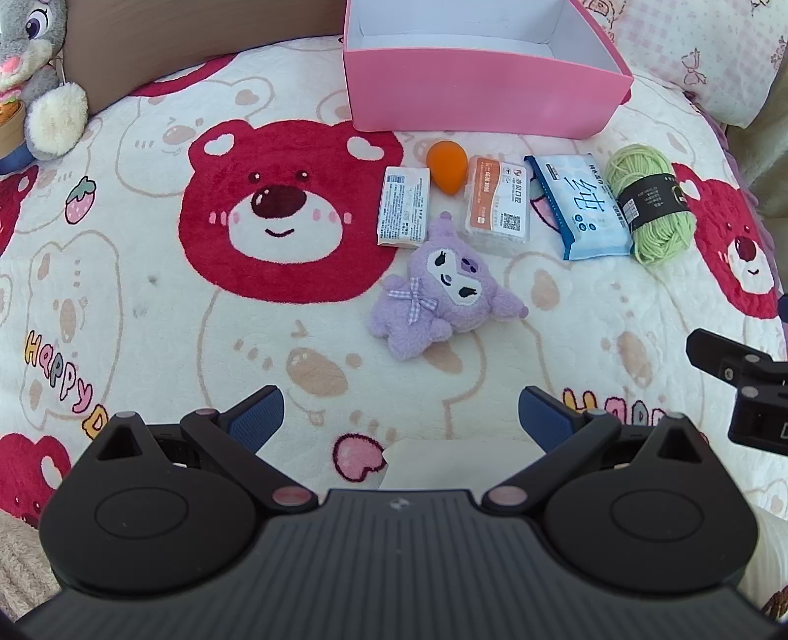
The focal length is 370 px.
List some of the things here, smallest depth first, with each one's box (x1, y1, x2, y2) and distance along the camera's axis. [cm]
1. pink box: [343, 0, 633, 139]; 26.3 cm
2. purple plush toy: [368, 212, 528, 360]; 26.4 cm
3. green yarn ball: [604, 144, 696, 265]; 27.4 cm
4. orange and white box: [465, 156, 532, 243]; 30.0 cm
5. blue wet wipes pack: [525, 154, 632, 260]; 30.2 cm
6. white small box: [377, 166, 430, 248]; 30.9 cm
7. orange egg-shaped object: [426, 140, 468, 195]; 31.9 cm

